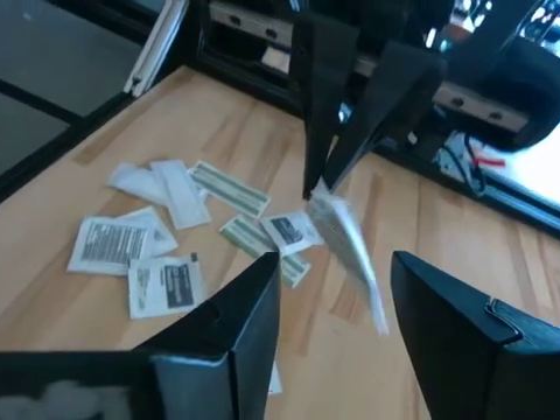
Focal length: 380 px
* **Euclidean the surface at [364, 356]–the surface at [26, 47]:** 200 cm
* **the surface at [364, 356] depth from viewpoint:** 32 cm
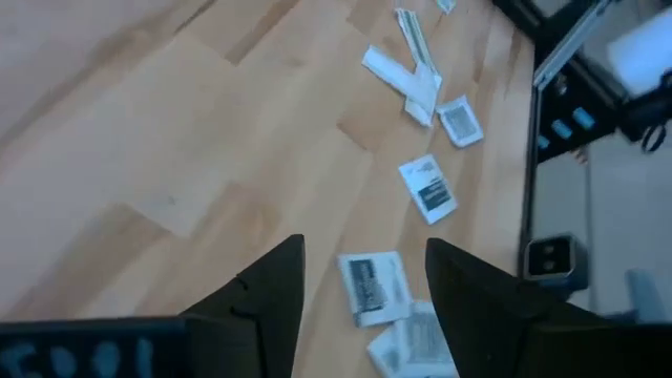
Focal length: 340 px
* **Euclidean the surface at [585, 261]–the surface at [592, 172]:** 265 cm
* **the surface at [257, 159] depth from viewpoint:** 24 cm
